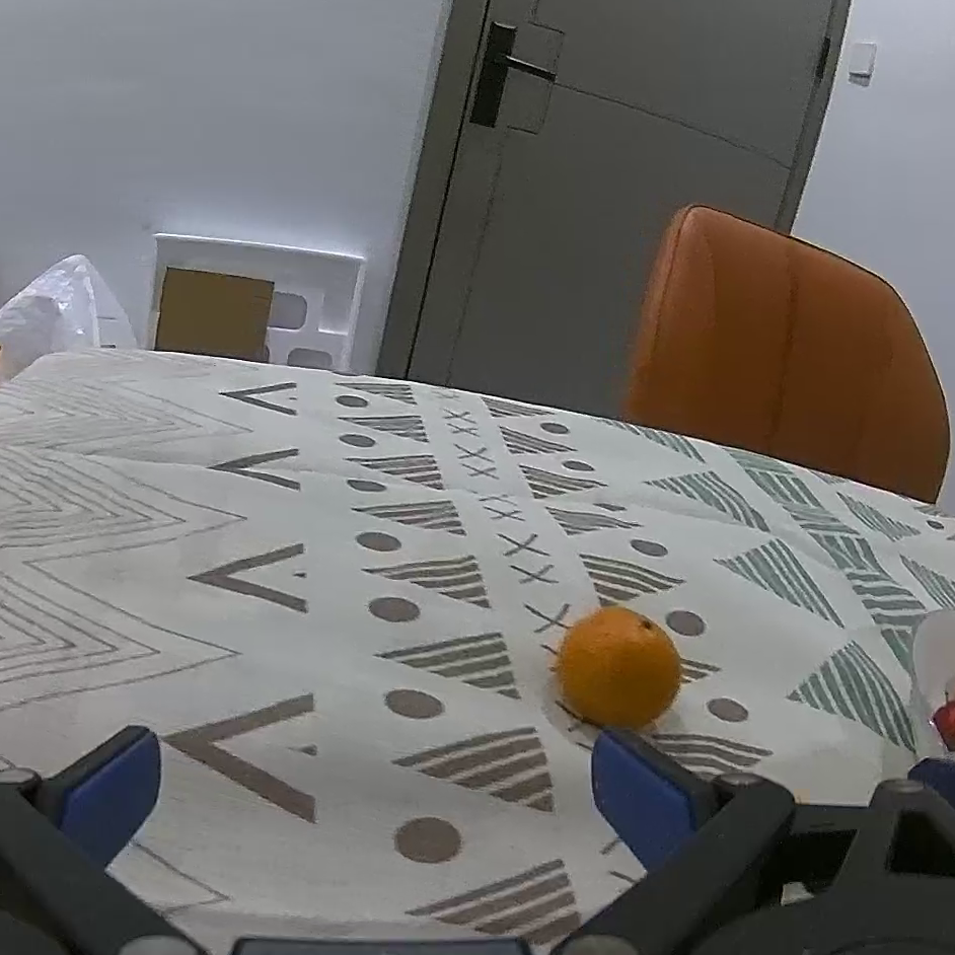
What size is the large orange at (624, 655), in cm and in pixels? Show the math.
Actual span ≈ 4.2 cm
Endpoints: (589, 727), (645, 615)
Span in the image = √((645 - 589)² + (727 - 615)²) = 125 px
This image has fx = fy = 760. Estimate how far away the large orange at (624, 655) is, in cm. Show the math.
Depth = focal length · actual span / span in the image = 760 · 4.2 / 125 = 25.5 cm
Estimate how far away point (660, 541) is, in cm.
34.4
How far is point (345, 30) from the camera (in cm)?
126.9
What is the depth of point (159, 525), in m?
0.295
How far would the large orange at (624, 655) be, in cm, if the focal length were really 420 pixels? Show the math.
Depth = focal length · actual span / span in the image = 420 · 4.2 / 125 = 14.1 cm
